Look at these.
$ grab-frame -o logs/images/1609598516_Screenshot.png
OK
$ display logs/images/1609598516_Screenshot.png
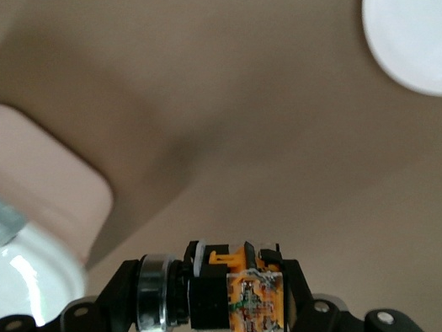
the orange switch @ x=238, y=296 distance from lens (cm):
13.3
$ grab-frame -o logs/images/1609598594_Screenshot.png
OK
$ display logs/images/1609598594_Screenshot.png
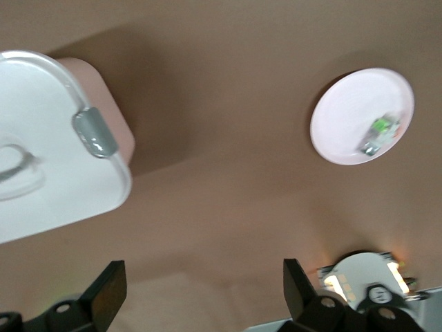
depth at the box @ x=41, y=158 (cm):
35.8
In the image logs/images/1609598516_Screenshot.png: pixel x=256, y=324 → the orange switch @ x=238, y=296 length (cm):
1.3
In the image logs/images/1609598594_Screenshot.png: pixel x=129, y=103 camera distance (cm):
48.1
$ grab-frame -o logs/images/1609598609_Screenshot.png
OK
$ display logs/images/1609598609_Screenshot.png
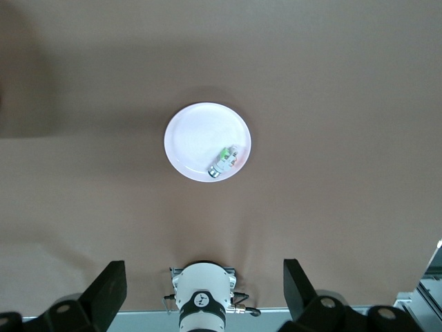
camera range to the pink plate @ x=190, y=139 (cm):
57.6
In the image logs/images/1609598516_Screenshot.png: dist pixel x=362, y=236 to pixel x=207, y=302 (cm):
34.7
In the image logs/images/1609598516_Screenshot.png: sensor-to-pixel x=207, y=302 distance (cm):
13.4
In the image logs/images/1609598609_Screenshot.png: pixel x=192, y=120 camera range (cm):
55.7
